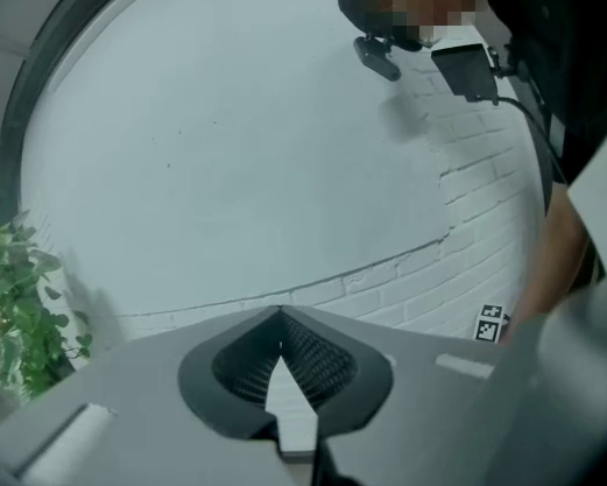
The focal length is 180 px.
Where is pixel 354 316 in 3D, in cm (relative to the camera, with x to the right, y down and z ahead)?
(12.1, 17.4, 40.0)

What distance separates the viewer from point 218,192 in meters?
0.339

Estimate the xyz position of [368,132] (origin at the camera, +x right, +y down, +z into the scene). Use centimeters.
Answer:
(13.6, -21.9, 30.5)

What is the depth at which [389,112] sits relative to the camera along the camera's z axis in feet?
0.964

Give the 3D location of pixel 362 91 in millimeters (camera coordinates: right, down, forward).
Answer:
(132, -312, 284)

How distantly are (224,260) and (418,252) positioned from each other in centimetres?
43.6

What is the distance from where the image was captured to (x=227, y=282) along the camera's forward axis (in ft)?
1.270

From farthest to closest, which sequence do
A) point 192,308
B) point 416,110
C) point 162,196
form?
point 192,308, point 162,196, point 416,110

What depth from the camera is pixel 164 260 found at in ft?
1.262

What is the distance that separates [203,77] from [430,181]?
58.2 centimetres

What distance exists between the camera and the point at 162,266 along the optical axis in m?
0.389

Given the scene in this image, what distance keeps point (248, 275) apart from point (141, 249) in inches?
13.25

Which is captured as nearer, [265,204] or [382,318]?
[265,204]

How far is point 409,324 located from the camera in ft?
1.323

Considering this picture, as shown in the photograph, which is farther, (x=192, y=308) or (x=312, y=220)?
(x=192, y=308)

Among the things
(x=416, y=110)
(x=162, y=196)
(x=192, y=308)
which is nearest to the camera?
(x=416, y=110)

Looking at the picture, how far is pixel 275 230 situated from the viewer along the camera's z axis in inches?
13.93

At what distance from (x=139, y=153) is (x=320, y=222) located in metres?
0.517

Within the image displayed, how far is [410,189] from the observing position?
0.330 m

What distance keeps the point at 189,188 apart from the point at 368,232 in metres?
0.404

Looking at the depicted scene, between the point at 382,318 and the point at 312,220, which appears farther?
the point at 382,318

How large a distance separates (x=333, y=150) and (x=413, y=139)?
0.585ft

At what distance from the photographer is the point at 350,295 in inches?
15.30
